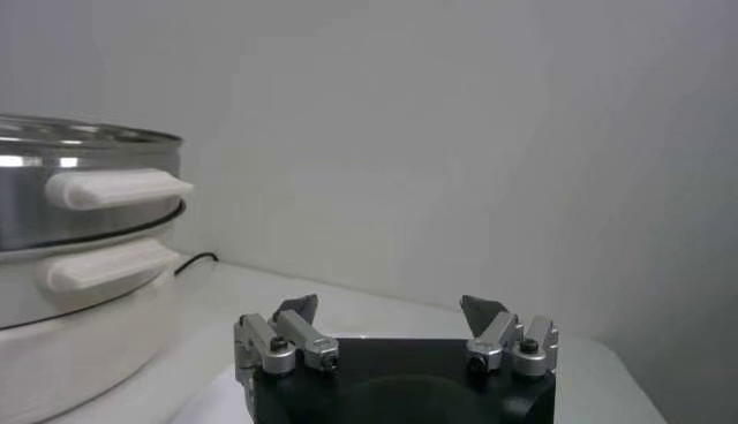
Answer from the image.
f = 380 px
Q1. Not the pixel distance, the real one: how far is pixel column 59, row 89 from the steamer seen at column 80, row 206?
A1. Approx. 603 millimetres

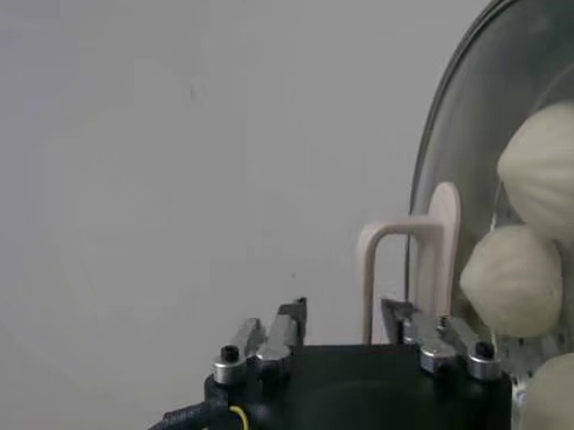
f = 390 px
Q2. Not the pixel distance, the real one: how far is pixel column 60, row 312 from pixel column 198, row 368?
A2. Approx. 192 millimetres

